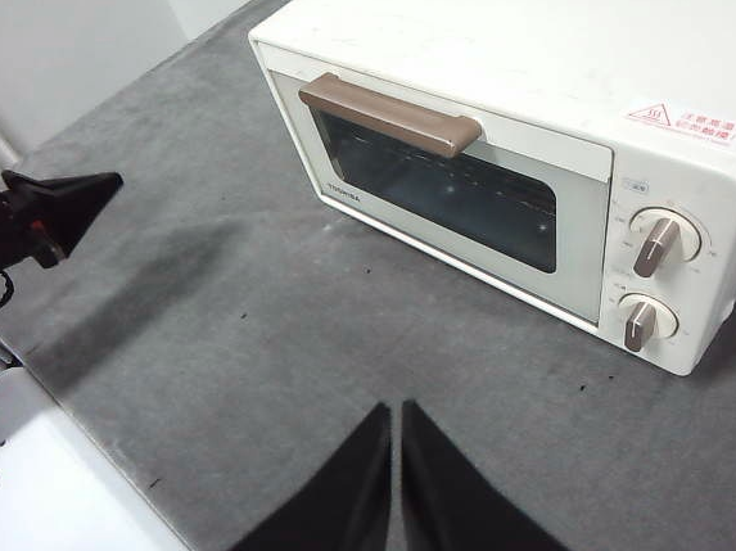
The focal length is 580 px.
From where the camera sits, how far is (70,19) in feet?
4.575

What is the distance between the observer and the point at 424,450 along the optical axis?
0.096m

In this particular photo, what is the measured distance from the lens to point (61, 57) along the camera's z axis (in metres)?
1.422

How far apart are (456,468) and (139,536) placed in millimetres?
416

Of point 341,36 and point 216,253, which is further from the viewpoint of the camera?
point 216,253

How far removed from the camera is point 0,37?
1326mm

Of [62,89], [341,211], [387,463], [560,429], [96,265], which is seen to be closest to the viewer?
[387,463]

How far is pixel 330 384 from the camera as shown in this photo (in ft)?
1.546

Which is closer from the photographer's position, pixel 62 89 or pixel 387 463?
pixel 387 463

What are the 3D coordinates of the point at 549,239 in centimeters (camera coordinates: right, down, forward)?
(11.8, -2.4, 37.4)

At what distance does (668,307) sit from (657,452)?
10.6 cm

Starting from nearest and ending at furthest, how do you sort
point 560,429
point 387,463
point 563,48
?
1. point 387,463
2. point 563,48
3. point 560,429

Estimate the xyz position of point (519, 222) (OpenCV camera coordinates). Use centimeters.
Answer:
(10.2, -3.5, 38.5)

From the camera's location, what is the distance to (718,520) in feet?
1.122

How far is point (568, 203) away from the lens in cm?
33.5

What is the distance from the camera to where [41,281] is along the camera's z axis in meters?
0.643

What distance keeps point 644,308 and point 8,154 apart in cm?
154.9

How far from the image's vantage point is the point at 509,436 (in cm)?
40.8

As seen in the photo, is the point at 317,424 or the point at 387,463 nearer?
the point at 387,463

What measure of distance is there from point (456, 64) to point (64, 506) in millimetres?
435

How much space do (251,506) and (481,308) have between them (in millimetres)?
234

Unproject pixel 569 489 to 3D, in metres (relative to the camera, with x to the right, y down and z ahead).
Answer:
(0.132, 0.141, 0.375)

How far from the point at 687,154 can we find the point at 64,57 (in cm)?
152.6
